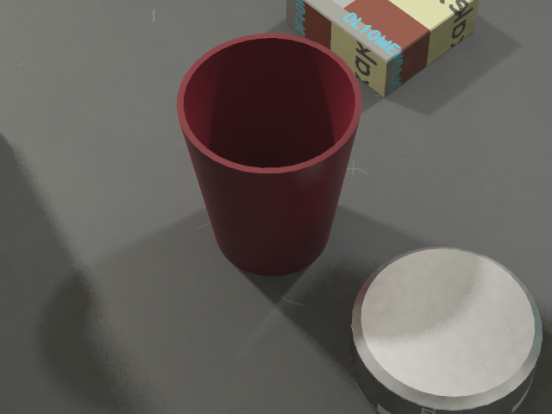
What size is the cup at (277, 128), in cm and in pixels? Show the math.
Real size ≈ 11.5 cm
Edges: (248, 35), (317, 257)
Size in the image = √((317 − 248)² + (257 − 35)²) = 232 px
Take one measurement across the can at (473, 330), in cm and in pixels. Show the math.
Real size ≈ 8.4 cm
Edges: (351, 330), (542, 330)
Size in the image = 542 − 351 = 191 px
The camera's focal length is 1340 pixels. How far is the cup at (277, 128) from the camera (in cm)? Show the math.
Depth = focal length × real size / size in the image = 1340 × 11.5 / 232 = 66.4 cm
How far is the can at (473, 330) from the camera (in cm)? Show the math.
Depth = focal length × real size / size in the image = 1340 × 8.4 / 191 = 58.9 cm
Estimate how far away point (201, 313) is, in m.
0.639
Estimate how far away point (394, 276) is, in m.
0.608
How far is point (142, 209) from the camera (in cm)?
67.6
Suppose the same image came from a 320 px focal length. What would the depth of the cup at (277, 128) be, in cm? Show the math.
Depth = focal length × real size / size in the image = 320 × 11.5 / 232 = 15.9 cm
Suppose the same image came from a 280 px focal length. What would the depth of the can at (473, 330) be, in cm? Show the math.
Depth = focal length × real size / size in the image = 280 × 8.4 / 191 = 12.3 cm
